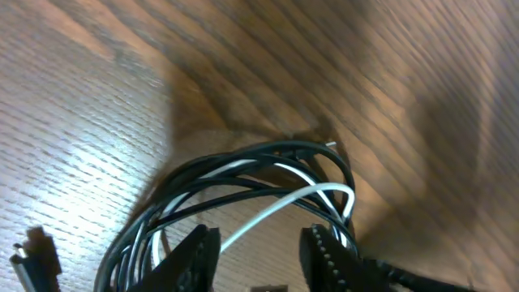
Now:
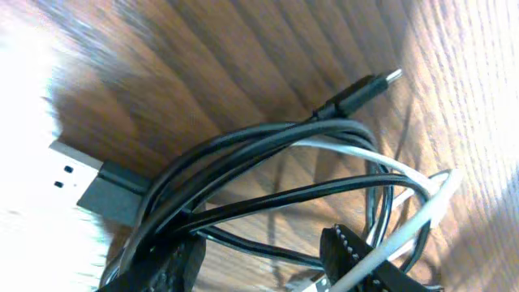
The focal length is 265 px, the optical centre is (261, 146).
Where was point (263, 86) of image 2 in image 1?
[287, 93]
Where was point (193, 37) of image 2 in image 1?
[246, 72]
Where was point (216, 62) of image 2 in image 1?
[259, 83]
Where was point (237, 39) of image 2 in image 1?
[268, 69]
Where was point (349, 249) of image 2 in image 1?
on the gripper
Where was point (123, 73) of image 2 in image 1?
[214, 95]
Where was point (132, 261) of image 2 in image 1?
on the gripper
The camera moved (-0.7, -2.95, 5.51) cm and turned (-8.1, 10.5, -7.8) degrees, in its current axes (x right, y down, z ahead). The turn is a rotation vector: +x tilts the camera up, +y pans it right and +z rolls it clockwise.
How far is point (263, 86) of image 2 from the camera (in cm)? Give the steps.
Match in image 1: (287, 93)
Lens distortion: small
Corrected for the turn = (287, 93) rotated by (8.1, -10.5, 7.8) degrees = (248, 54)
Shift in y = 54 − 86 = -32 px
Pixels from centre = 54 − 146 = -92 px
Depth = (focal length × move down − pixels from centre × move ahead) ÷ shift = (265 × (-2.95) − (-92) × 5.51) ÷ (-32) = (-781.75 − (-506.92)) ÷ (-32) = -274.83 ÷ (-32) = 8.6 cm
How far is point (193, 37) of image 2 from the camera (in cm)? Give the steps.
Match in image 1: (246, 72)
Lens distortion: small
Corrected for the turn = (246, 72) rotated by (8.1, -10.5, 7.8) degrees = (208, 22)
Shift in x = 208 − 193 = 15 px
Pixels from centre = 208 − 261 = -53 px
Depth = (focal length × move right − pixels from centre × move ahead) ÷ shift = (265 × (-0.7) − (-53) × 5.51) ÷ 15 = (-185.5 − (-292.03)) ÷ 15 = 106.53 ÷ 15 = 7.1 cm
